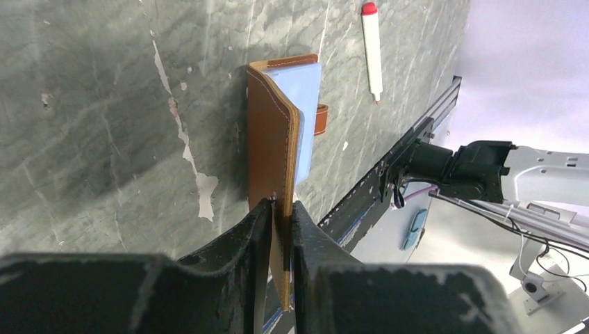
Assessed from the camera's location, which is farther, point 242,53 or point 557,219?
point 557,219

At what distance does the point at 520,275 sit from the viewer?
77.6 cm

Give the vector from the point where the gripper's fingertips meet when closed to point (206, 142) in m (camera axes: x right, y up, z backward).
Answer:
(-0.046, 0.033, -0.029)

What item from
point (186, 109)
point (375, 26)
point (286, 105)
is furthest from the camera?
point (375, 26)

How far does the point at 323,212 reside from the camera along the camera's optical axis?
336mm

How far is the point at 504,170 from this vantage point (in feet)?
1.309

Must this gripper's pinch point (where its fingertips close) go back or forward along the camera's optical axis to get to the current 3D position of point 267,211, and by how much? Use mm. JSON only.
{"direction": "back", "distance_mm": 24}

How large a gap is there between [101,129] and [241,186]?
0.102m

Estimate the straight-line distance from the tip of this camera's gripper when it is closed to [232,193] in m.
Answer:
0.071

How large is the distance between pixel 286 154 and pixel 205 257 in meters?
0.058

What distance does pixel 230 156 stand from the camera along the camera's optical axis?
0.647 ft

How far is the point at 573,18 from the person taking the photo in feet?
1.653

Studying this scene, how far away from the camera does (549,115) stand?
1.953 ft

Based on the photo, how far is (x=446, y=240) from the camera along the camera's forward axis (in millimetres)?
949

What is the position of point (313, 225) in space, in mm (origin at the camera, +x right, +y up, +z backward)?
(7, -20, -107)

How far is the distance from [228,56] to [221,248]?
12.2 centimetres

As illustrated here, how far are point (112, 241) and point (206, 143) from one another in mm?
72

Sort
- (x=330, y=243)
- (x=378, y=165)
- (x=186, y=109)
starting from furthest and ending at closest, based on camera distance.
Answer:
(x=378, y=165) → (x=186, y=109) → (x=330, y=243)

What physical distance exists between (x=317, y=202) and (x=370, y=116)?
0.122 metres

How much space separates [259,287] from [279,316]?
25.7cm

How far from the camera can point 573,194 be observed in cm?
35.3

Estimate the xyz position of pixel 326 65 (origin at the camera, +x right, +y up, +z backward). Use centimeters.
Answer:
(2.8, 8.6, -24.9)

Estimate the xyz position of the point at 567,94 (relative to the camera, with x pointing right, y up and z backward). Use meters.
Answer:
(0.516, 0.139, -0.559)

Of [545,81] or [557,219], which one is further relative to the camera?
[557,219]

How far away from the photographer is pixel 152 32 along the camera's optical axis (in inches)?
5.29

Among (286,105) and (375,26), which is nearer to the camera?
(286,105)

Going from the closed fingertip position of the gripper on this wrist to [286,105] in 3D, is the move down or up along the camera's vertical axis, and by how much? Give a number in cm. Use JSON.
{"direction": "up", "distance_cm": 4.3}
